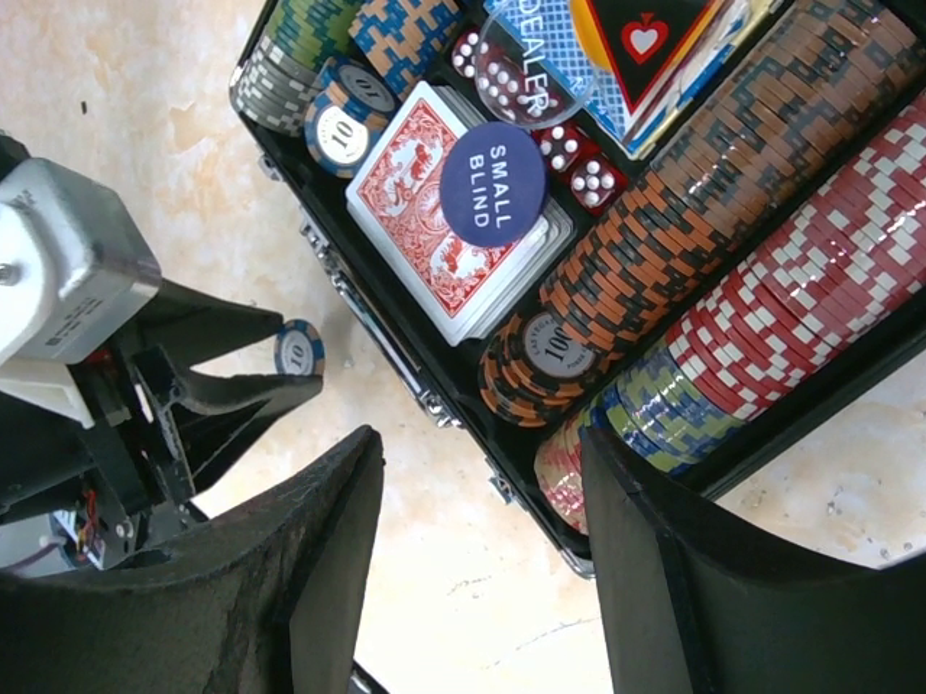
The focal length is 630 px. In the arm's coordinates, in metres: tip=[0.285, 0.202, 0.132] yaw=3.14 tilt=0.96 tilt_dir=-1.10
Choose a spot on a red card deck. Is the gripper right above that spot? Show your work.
Red card deck: at (394, 203)
Where the gripper would land: (610, 401)
Error right in the picture: about -0.104 m
Error up in the picture: about 0.077 m
Picture right, in the arm's axes = (cos(yaw), sin(yaw)) = (cos(3.14), sin(3.14)) = (-1.000, 0.002)
Picture up, in the arm's axes = (-sin(yaw), cos(yaw)) = (-0.002, -1.000)
Move = error right * picture right + error up * picture up = -0.104 * (-1.000, 0.002) + 0.077 * (-0.002, -1.000) = (0.104, -0.077) m
Goal = tip + move = (0.285, 0.202) + (0.104, -0.077) = (0.389, 0.125) m
Length of the move = sqrt(0.104^2 + (-0.077)^2) = 0.129 m
Lined up (within 0.02 m)? 0.129 >= 0.02, so no
